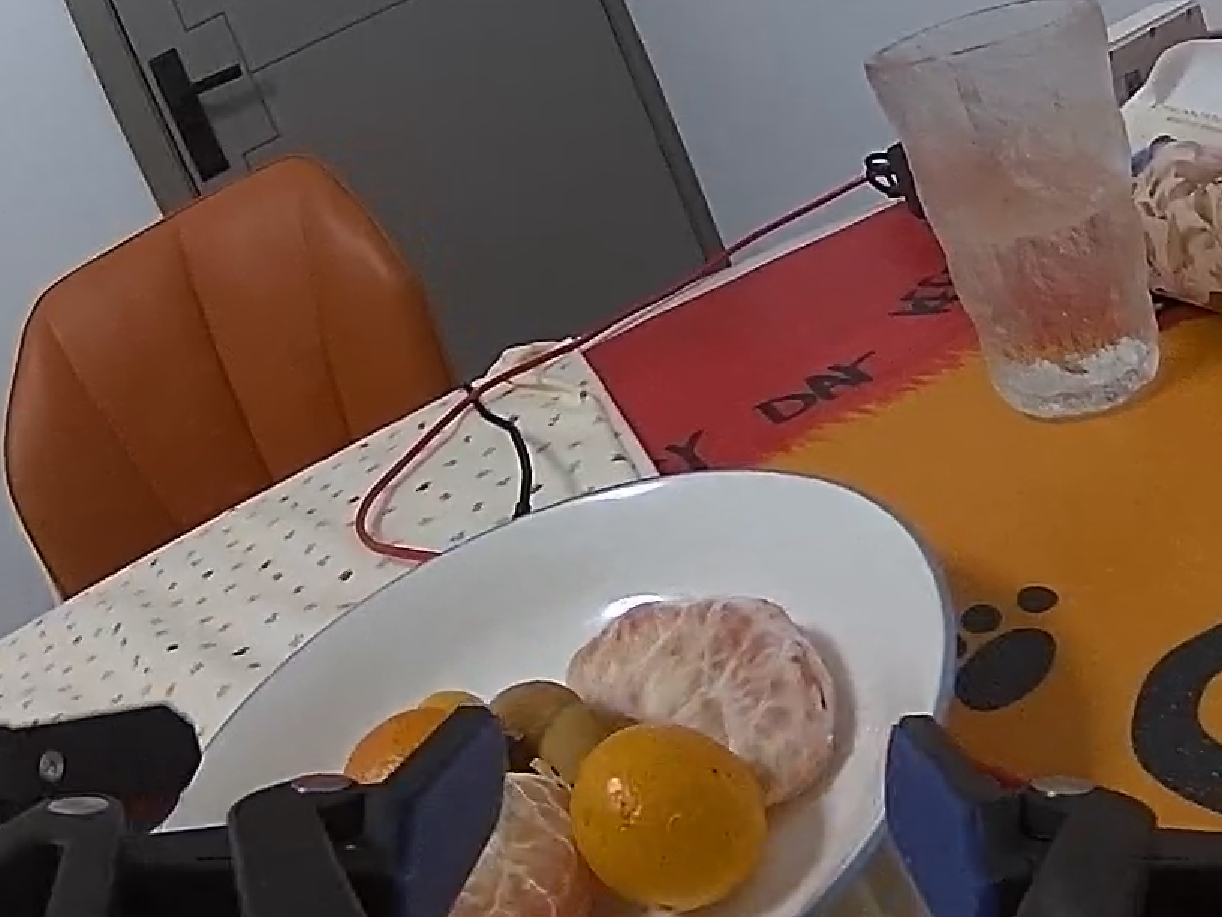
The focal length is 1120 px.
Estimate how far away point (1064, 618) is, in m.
0.28
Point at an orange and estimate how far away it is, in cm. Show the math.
Position in the image: (670, 815)
Endpoints: (572, 786), (762, 850)
Span in pixels = √((762 - 572)² + (850 - 786)²) = 200 px
True span ≈ 4.1 cm
Depth = focal length · true span / span in pixels = 1120 · 4.1 / 200 = 23.0 cm
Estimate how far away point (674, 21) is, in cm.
173.1
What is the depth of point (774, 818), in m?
0.24
